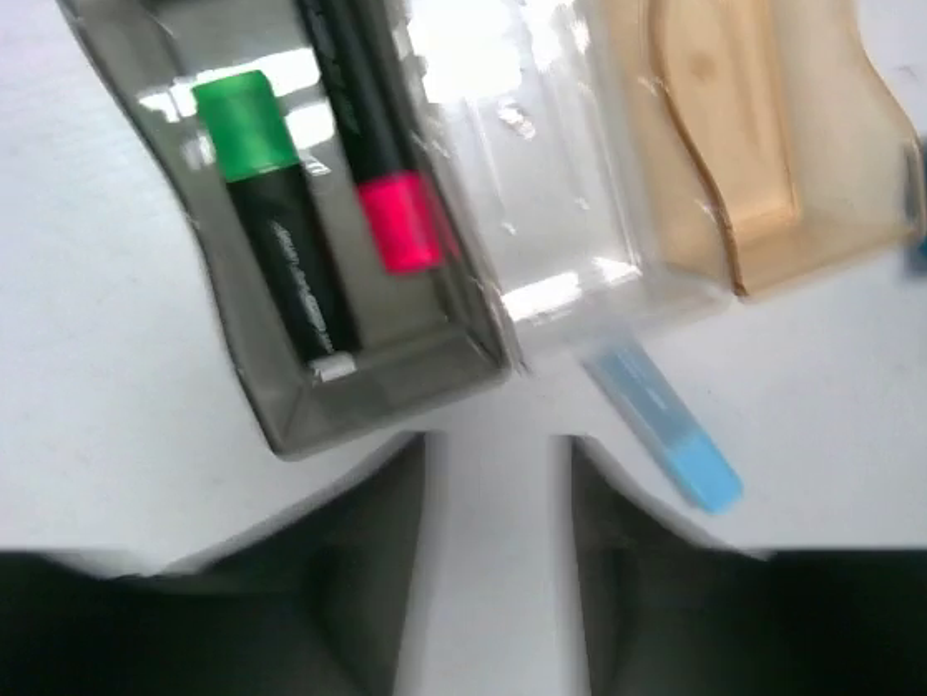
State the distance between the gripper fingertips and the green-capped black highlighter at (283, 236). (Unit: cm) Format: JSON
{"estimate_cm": 12.9}

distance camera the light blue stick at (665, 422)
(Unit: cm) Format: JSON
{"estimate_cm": 29.1}

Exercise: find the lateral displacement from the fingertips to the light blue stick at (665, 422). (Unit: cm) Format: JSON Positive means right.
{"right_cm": 7.0}

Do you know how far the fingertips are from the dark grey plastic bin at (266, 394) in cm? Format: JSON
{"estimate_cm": 10.2}

